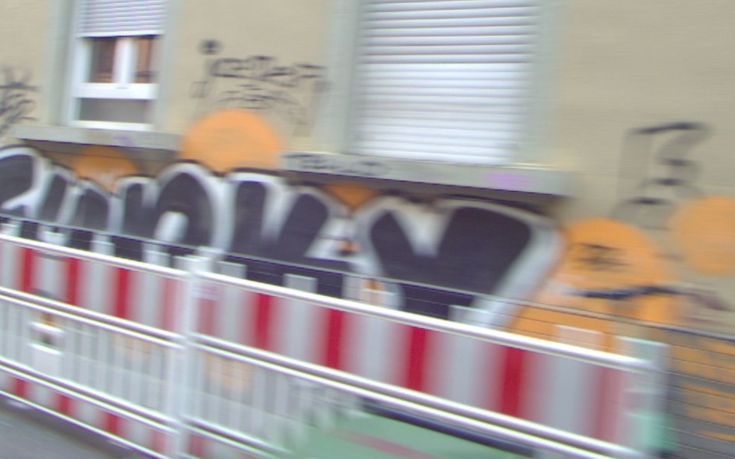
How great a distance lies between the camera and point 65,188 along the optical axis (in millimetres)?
6357

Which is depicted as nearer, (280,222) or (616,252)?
(616,252)

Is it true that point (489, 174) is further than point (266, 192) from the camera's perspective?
No

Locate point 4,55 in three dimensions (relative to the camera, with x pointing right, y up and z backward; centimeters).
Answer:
(-335, 154, -685)

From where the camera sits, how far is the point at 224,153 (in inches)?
219

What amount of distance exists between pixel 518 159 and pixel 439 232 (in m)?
0.63

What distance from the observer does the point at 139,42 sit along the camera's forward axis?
20.7 ft

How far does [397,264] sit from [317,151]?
947mm

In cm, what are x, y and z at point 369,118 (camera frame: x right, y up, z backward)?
(1, 72, -522)

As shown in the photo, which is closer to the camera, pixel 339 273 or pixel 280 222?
pixel 339 273

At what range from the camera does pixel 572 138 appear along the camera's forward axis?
4381mm

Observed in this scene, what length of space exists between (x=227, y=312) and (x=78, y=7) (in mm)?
4240

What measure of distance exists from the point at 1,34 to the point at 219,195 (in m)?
3.05

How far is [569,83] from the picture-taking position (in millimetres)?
4402

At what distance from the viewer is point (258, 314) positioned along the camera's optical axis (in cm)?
345

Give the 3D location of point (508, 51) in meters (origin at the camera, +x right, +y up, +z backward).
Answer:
(0.85, 1.05, -4.77)

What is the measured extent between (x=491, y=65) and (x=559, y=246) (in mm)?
1187

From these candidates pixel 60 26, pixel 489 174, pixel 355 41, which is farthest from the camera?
pixel 60 26

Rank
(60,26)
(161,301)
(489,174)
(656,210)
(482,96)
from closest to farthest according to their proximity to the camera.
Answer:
(161,301) → (656,210) → (489,174) → (482,96) → (60,26)

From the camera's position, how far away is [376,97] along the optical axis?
17.0 ft

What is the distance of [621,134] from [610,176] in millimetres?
225

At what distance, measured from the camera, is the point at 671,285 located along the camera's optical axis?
4.14 m

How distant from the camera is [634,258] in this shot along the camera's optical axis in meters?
4.24
